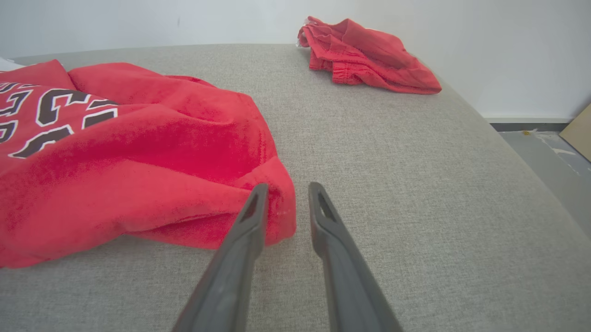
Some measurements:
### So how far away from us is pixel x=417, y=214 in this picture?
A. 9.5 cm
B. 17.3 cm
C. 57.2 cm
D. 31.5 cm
B. 17.3 cm

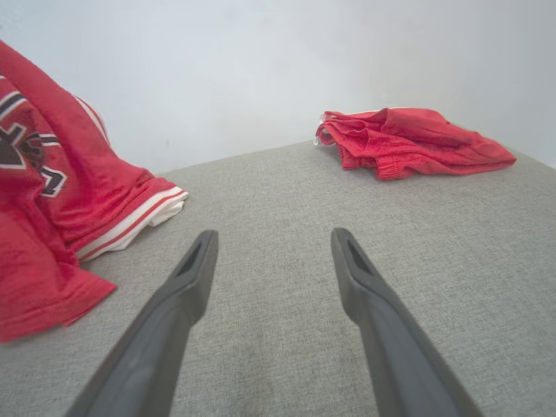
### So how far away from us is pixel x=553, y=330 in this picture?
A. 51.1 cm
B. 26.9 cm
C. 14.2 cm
C. 14.2 cm

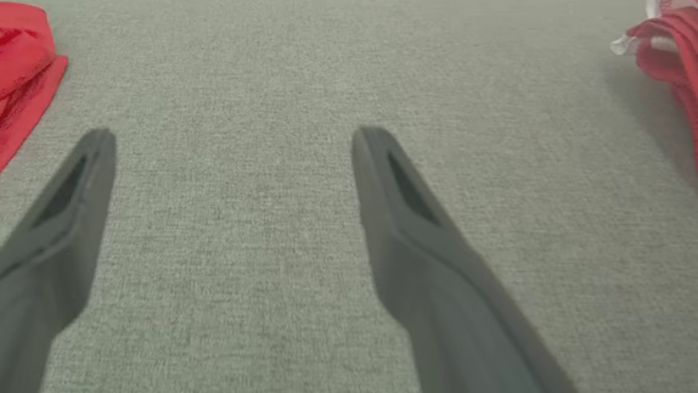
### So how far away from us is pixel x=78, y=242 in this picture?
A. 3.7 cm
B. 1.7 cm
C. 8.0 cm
C. 8.0 cm

